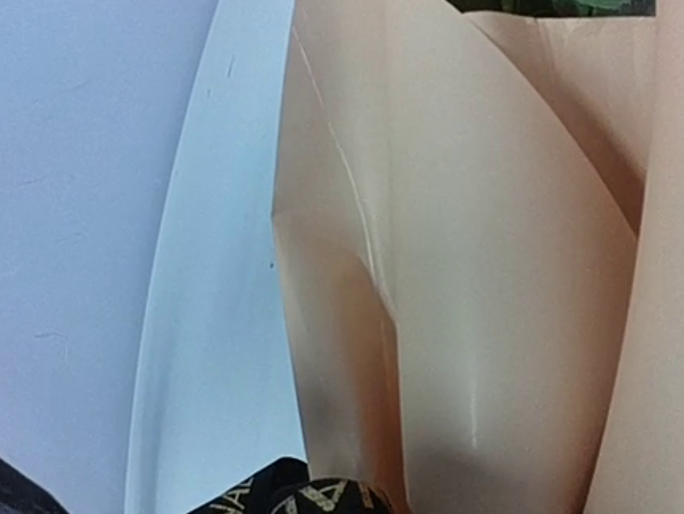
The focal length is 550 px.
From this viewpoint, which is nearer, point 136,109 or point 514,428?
point 514,428

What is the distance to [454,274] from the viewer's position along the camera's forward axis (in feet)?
0.282

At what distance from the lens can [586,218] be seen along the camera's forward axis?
0.076m

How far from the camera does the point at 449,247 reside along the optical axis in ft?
0.285

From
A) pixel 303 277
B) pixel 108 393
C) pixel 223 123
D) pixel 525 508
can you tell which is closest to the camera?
pixel 525 508

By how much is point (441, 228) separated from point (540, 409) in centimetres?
3.3

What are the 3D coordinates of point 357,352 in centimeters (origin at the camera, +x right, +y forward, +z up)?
(0.3, 11.5, -2.0)

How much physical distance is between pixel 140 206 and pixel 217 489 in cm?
37.2

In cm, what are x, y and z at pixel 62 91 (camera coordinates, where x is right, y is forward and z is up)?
(-31.9, 55.2, 18.8)

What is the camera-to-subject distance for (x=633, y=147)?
0.258 ft

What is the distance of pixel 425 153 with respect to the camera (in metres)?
0.091

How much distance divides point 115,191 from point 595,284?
591 mm

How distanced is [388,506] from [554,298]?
0.048m

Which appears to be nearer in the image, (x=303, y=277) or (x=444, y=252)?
(x=444, y=252)

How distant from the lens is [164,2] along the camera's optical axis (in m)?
0.616

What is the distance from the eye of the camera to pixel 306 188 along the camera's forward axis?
12.7 cm

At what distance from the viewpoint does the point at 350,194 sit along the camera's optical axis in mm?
118

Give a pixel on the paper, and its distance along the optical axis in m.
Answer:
(495,292), 0.080 m
